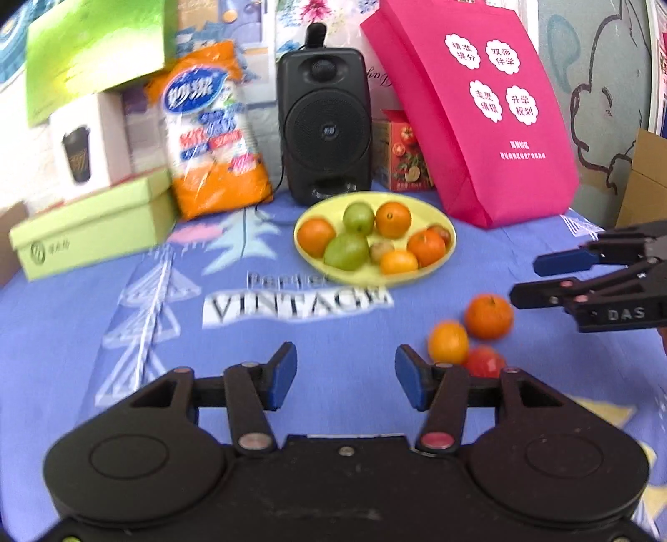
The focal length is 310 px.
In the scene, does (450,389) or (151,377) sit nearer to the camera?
(450,389)

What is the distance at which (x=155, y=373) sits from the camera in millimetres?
200

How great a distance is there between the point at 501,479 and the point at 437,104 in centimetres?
40.2

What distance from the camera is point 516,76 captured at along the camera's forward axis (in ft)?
1.28

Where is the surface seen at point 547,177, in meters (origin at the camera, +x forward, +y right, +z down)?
(0.410, 0.330, -0.158)

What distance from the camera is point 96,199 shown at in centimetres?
29.8

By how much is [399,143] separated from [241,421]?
44.4 cm

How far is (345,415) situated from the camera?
0.18 meters

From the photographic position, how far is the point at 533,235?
1.214 ft

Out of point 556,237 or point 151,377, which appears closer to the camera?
point 151,377

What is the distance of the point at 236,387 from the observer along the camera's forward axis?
0.272 feet

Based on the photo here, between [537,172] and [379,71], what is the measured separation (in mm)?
319

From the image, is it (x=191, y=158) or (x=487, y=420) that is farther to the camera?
(x=191, y=158)

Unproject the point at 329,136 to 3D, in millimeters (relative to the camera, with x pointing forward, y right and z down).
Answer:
(388, -20, -186)

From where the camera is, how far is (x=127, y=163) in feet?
1.29

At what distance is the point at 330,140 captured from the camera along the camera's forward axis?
392 millimetres

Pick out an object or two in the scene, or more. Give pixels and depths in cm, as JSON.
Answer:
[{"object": "large pink bag", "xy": [480, 113], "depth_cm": 36.6}, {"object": "black speaker", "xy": [325, 125], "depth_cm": 38.1}, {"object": "yellow plate", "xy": [448, 246], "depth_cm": 32.3}, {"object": "green box", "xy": [92, 227], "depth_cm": 31.2}, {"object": "red juice carton", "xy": [402, 156], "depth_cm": 44.2}, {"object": "red fruit", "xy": [484, 362], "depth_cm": 18.3}]

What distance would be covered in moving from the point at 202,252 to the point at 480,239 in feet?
1.11
